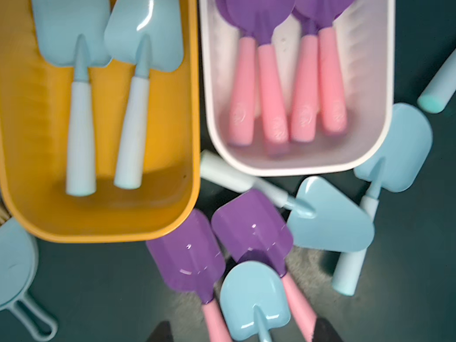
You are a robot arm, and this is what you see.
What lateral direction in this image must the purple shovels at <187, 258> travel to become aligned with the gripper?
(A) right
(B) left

A

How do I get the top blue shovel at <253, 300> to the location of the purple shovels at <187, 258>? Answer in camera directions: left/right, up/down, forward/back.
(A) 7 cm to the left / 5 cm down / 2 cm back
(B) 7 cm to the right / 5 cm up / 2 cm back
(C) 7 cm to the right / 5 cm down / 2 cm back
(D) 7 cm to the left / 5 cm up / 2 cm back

D

